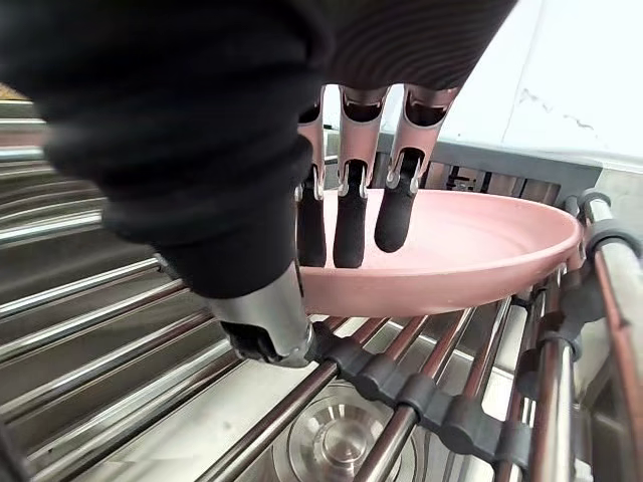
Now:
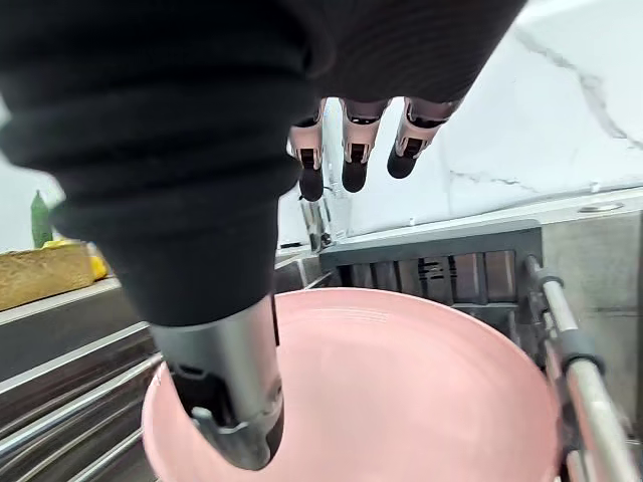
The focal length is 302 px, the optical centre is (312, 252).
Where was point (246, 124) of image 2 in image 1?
on the gripper
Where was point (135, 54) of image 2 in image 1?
on the gripper
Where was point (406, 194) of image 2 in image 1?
[464, 106]
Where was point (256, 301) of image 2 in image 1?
on the gripper
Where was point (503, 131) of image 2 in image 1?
[606, 62]
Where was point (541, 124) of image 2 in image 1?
out of view
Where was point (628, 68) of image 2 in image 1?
out of view
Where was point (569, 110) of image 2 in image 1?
out of view
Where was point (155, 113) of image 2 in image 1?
on the gripper
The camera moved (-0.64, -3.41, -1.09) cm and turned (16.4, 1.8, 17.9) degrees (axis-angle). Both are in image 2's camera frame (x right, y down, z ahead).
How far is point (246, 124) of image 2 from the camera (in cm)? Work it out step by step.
Same point in image 1: it moves with the camera, so can't triangulate
Depth by eye ~ 4.7 cm
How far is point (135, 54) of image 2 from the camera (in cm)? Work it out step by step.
Same point in image 1: it moves with the camera, so can't triangulate
Depth by eye ~ 3.8 cm
